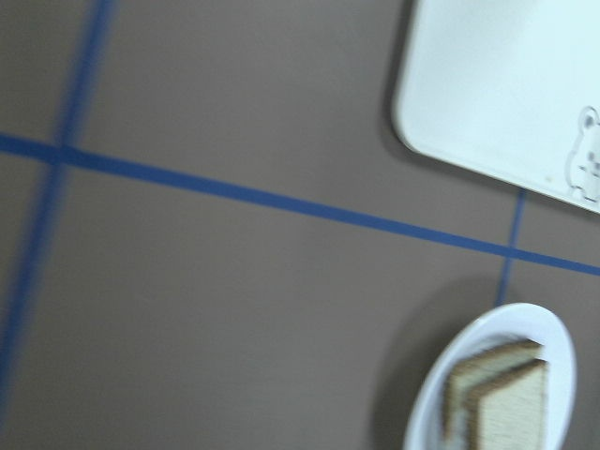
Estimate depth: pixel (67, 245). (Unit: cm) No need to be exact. 24 cm
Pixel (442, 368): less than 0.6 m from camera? yes
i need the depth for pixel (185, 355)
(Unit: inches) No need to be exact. 11 in
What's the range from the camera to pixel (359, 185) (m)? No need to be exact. 0.33 m
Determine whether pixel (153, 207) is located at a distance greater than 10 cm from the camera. yes
